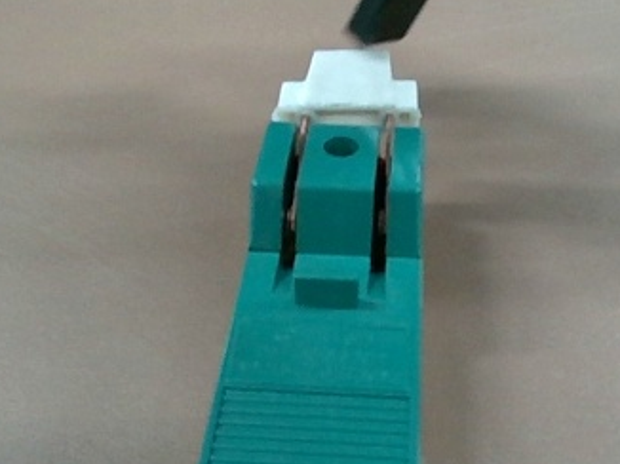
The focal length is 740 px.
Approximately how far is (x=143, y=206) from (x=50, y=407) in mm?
83

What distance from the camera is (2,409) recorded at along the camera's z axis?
188 millimetres

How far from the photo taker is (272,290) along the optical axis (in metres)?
0.172

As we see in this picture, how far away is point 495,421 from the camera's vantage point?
17.7 cm

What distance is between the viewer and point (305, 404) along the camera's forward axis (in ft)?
0.482

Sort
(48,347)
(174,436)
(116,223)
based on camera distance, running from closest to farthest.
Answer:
(174,436)
(48,347)
(116,223)

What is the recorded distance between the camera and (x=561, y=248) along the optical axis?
0.226 m

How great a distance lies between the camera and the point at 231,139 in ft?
0.914

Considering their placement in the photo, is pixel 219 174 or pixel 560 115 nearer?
pixel 219 174

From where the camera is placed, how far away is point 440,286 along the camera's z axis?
0.215m

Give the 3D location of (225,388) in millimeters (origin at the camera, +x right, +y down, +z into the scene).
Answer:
(-17, 33, 151)

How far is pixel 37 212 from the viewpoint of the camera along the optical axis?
0.250 meters

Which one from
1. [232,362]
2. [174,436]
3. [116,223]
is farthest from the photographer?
[116,223]

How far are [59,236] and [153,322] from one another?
0.172 feet

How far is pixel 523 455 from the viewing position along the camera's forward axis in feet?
0.556

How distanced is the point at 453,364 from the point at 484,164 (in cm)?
9.4

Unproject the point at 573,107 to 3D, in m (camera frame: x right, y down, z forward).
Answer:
(0.102, -0.048, 0.288)

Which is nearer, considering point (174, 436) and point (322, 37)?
point (174, 436)

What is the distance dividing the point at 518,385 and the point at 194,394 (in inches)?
3.30

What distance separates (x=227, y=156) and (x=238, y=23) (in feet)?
0.343

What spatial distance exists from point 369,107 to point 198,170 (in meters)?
0.085

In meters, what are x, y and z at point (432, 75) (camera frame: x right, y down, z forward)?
(0.050, -0.063, 0.309)
